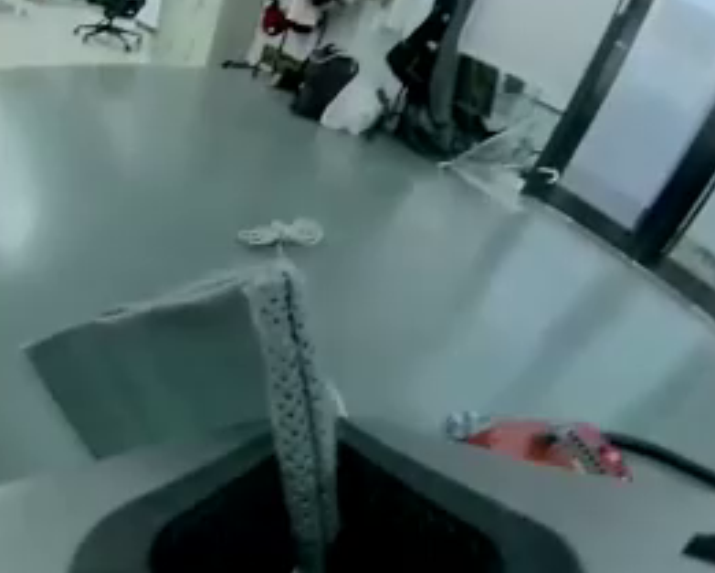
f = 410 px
Depth reading at the point at (80, 226), in centimetres? A rough figure will do.
98
Distance from camera to the point at (182, 31): does it exceed 700 centimetres? True or false?
False
Where along the depth axis is the point at (552, 308), counting from the camera, in centimetres? A rough figure will do.
161
From the camera, how far is the point at (42, 220), in centimetres? A rough figure will do.
93
Is the distance from the camera to the point at (272, 165) smaller than the distance from the camera to the point at (450, 171)? True or false?
True
the depth at the point at (527, 141), in centimetres? A rough figure will do.
247
